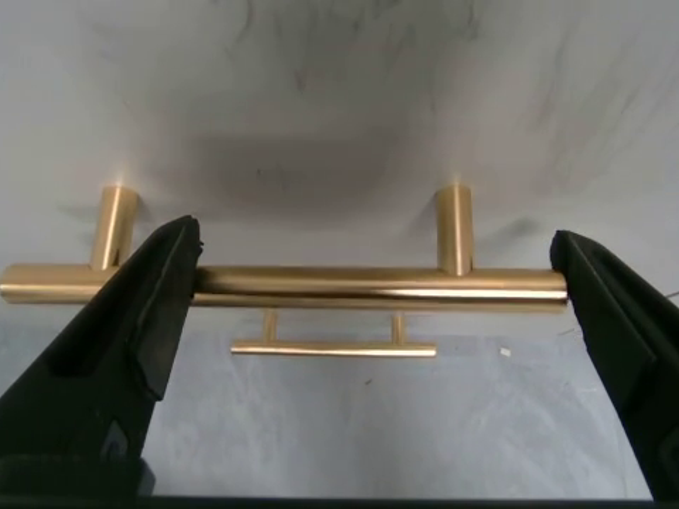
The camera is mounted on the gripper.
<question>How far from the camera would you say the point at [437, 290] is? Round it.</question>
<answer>5 inches</answer>
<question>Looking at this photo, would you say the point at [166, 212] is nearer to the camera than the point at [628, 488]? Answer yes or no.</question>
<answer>Yes</answer>
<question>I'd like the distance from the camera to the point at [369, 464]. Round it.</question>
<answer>19 inches</answer>
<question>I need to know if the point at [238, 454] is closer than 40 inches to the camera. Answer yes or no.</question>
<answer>Yes</answer>
